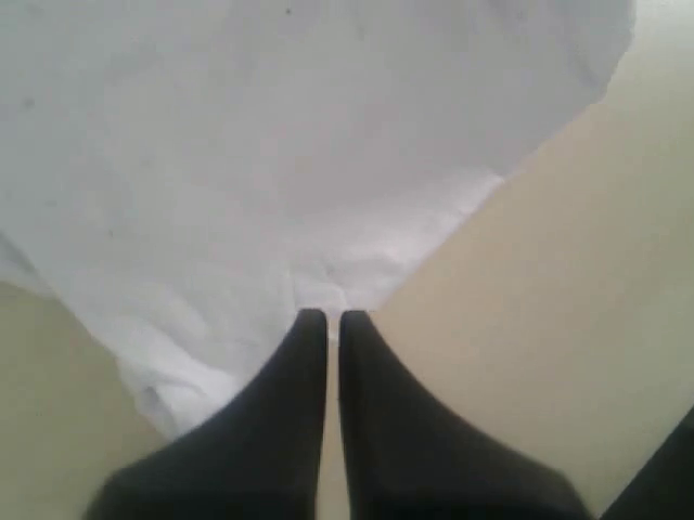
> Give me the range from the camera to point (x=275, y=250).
Maybe 25.8 cm.
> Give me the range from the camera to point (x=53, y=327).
Maybe 22.7 cm.
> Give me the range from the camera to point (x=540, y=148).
Maybe 30.8 cm.
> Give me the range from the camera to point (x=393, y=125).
Maybe 28.1 cm.
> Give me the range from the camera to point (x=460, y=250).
Maybe 28.7 cm.
